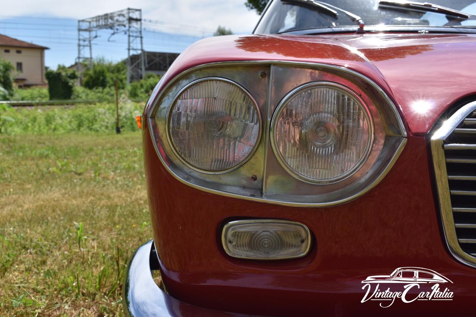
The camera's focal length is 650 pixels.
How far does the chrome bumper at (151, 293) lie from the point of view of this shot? The camera is 37.9 inches from the chrome bumper at (151, 293).
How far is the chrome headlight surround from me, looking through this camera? It's about 35.4 inches away.
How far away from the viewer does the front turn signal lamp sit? 35.7 inches from the camera.
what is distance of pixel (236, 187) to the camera About 35.6 inches.
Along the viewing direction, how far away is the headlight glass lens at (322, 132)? Somewhere near 35.3 inches.
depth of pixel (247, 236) About 35.7 inches from the camera.
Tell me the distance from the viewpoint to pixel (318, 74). Approximately 35.1 inches.
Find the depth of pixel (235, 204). About 35.3 inches.
